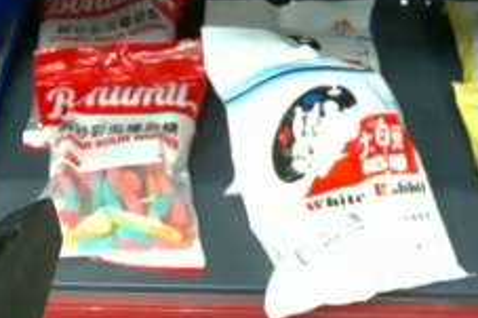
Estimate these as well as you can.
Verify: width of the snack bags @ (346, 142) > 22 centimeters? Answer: No.
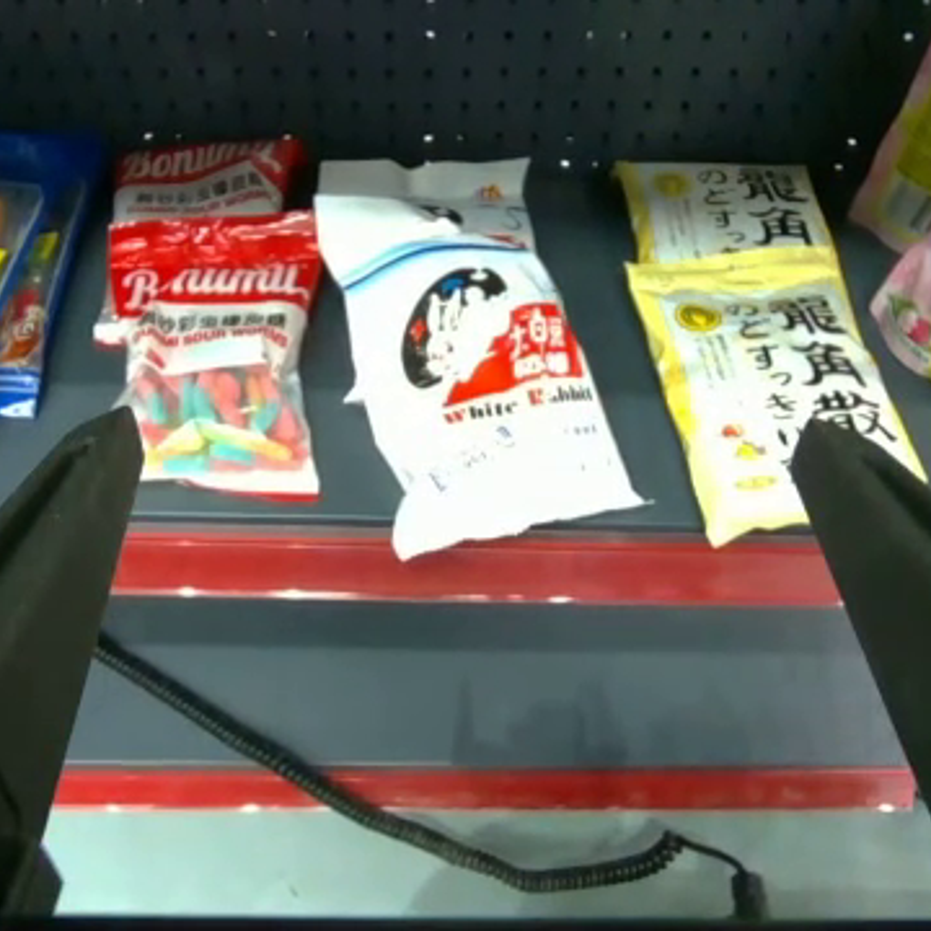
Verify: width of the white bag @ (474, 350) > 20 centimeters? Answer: No.
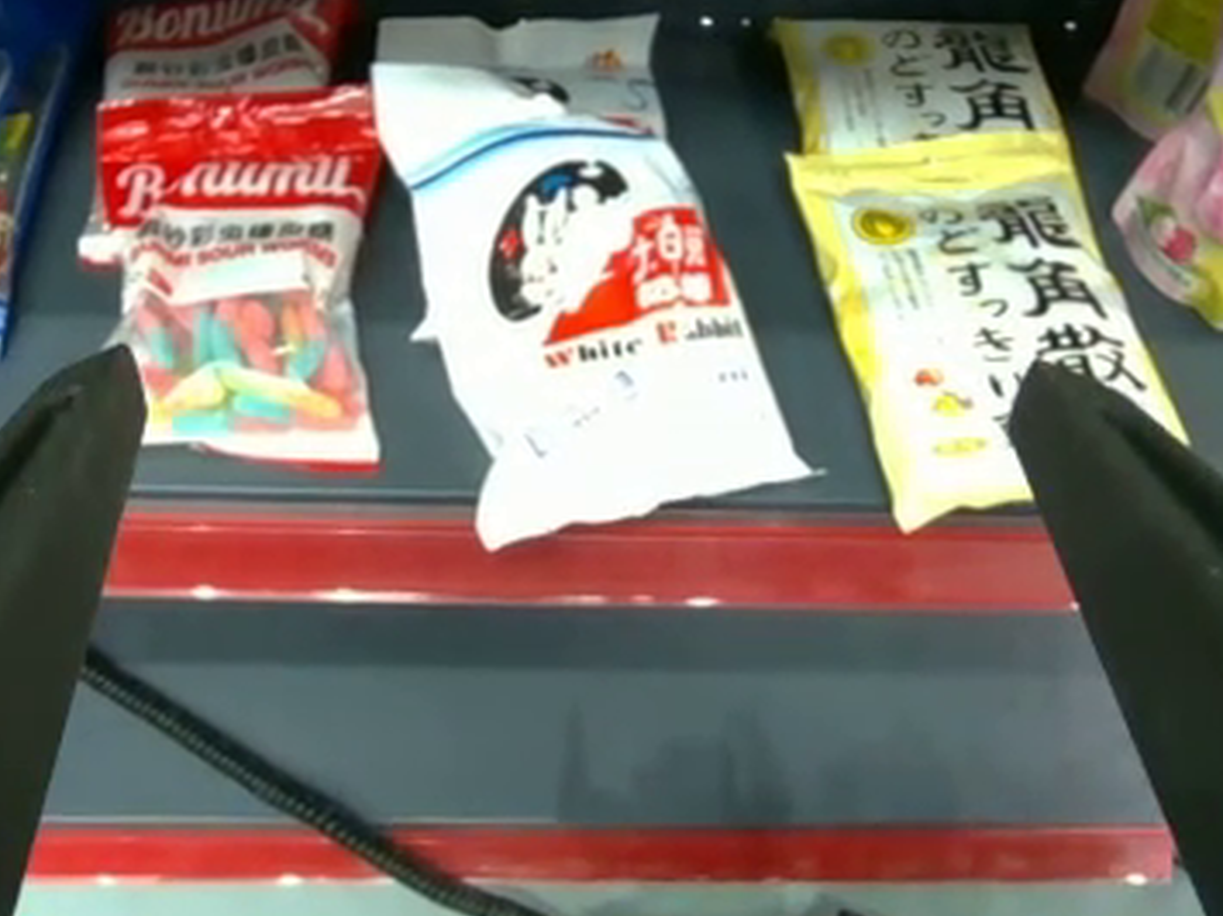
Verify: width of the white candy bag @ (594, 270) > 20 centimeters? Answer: No.
